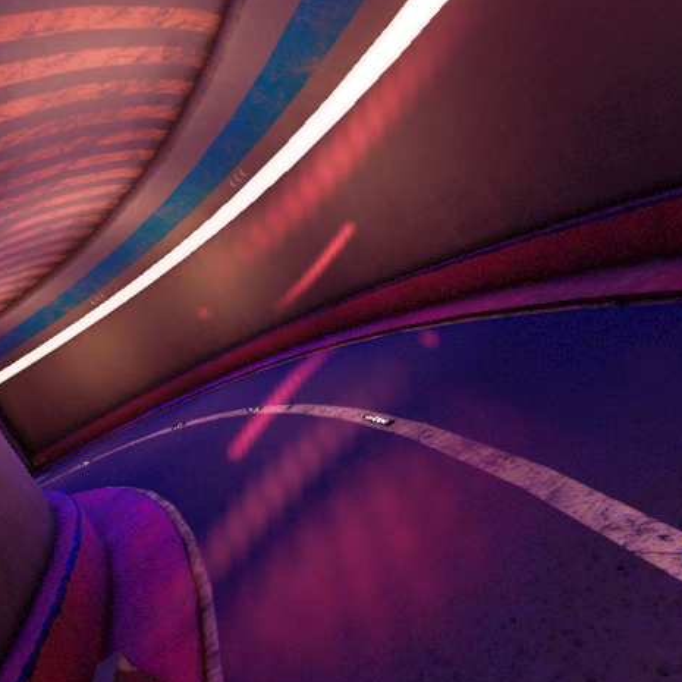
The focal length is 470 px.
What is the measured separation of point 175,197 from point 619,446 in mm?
23241

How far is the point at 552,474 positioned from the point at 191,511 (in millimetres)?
8741

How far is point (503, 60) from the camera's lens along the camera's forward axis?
11.6 m

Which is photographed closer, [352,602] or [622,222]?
[352,602]

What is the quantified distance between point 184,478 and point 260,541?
6885 mm

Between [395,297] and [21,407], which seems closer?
[395,297]

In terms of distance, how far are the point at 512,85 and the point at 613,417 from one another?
348 inches

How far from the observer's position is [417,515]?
7.01 meters

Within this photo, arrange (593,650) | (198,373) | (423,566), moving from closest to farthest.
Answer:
(593,650) < (423,566) < (198,373)

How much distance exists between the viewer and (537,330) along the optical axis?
35.8ft

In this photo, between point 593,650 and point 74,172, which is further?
point 74,172

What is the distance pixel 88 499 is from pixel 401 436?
14.7 meters

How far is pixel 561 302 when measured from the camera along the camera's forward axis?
1147cm

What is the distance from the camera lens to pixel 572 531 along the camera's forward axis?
5414 millimetres

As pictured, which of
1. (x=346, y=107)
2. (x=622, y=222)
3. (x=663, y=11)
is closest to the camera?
(x=663, y=11)

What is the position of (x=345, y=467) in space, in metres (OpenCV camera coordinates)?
(0.04, 2.52, 9.58)

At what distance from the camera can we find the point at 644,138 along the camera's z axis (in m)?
10.2

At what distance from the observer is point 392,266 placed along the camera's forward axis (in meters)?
19.2

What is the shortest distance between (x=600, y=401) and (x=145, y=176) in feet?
70.3

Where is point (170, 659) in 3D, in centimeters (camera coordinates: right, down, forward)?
(-241, 445, 655)

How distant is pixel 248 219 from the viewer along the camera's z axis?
23663 millimetres

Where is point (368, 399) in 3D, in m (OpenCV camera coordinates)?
(0.67, 1.52, 12.44)

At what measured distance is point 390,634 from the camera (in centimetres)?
533
